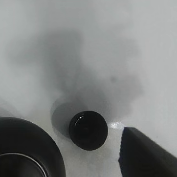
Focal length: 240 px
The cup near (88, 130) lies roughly 9.3 inches from the fingertips.
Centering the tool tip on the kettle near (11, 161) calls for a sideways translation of 1.6 inches to the left.
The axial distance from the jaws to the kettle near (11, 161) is 3.8 inches.
